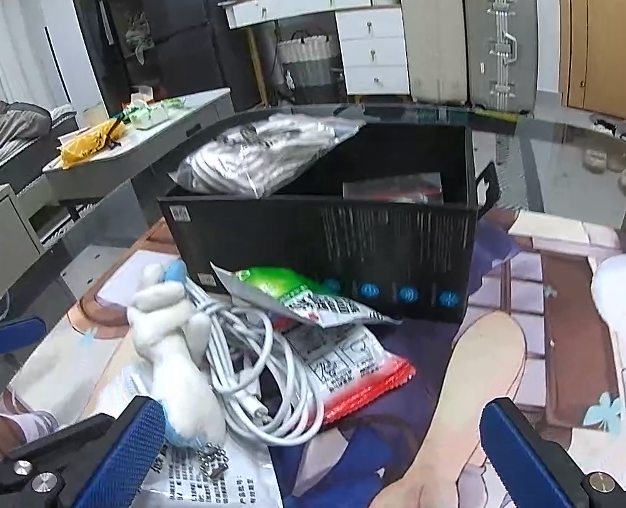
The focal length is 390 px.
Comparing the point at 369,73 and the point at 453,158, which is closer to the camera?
the point at 453,158

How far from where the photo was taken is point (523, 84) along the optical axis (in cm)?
149.0

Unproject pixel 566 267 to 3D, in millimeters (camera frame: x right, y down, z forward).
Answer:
(169, 5, 216)

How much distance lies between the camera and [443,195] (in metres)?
0.262

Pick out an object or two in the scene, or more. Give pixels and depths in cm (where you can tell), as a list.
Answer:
- white printed packet (212,487): 12.3 cm
- cable (262,381)

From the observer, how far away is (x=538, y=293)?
0.203 meters

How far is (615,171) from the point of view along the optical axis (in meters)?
0.351

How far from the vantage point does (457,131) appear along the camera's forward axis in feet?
0.784

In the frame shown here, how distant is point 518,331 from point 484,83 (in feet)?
5.902

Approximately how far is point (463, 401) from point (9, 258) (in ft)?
2.601

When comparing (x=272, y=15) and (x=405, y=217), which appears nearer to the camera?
(x=405, y=217)

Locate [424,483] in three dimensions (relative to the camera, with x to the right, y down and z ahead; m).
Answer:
(0.046, 0.093, 0.131)

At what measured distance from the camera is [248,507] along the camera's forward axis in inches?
4.84

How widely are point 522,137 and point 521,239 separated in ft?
0.940

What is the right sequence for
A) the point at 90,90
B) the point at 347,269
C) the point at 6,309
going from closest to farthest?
the point at 347,269, the point at 6,309, the point at 90,90

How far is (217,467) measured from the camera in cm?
12.8

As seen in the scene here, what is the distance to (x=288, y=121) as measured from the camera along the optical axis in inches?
9.87

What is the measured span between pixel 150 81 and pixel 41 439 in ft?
9.243
